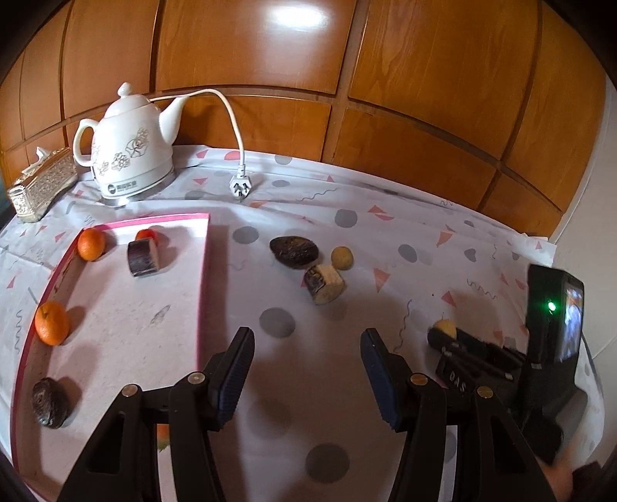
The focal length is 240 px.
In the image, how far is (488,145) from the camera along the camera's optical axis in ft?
1.096

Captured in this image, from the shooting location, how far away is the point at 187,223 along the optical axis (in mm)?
237

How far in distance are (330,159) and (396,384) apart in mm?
431

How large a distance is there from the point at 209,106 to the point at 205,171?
5.18 inches

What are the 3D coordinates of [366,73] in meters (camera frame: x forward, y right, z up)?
(0.291, 0.102, 0.332)

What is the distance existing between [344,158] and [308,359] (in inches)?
14.74

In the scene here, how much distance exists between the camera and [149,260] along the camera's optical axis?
0.183 meters

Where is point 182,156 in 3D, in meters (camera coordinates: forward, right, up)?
(0.373, -0.237, 0.216)

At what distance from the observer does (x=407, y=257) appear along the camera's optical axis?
301 mm

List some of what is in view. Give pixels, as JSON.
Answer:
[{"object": "orange scrap", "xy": [162, 434]}]

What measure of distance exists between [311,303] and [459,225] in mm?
373

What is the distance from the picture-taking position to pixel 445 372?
13.6 cm

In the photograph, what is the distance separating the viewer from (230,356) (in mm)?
90

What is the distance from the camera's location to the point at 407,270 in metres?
0.282

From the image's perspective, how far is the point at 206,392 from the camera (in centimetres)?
7.1

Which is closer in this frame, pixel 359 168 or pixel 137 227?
pixel 137 227

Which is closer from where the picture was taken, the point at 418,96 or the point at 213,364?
the point at 213,364

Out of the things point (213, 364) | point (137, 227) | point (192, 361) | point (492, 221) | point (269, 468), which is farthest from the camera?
point (492, 221)
